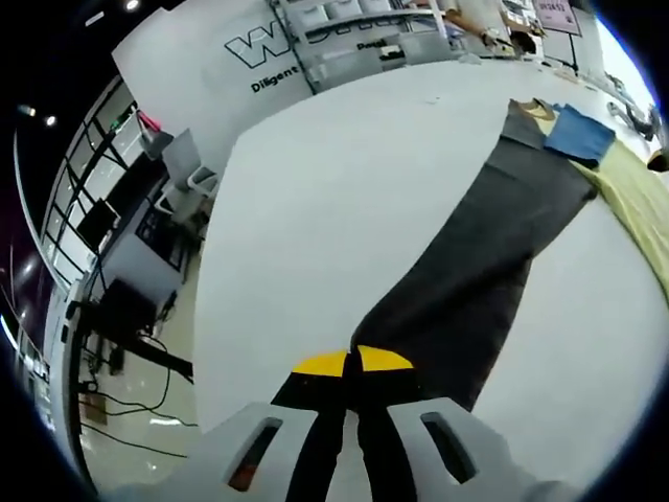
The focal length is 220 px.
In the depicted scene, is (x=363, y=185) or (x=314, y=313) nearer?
(x=314, y=313)

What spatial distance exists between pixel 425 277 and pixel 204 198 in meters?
1.689

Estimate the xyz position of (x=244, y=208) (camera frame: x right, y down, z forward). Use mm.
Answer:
(-138, -60, 296)

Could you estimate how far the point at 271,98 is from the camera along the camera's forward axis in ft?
6.361

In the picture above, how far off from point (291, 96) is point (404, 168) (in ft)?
8.162

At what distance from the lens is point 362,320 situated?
0.452 feet

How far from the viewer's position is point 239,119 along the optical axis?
6.329ft

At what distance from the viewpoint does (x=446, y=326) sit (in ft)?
0.374

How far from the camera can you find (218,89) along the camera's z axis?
1601 mm

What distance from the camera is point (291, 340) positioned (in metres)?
0.148

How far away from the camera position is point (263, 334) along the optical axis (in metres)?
0.158

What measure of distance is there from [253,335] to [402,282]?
12.3 centimetres

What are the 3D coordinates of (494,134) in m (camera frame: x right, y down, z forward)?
(0.209, -0.157, 0.215)

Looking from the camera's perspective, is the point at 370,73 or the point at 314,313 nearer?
the point at 314,313

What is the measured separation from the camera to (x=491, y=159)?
183mm

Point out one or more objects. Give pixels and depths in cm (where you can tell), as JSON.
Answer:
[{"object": "collar", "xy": [528, 107]}, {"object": "grey sleeve", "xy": [491, 251], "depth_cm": 12.9}]

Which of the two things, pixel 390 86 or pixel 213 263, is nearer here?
pixel 213 263

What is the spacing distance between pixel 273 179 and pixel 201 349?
0.258m
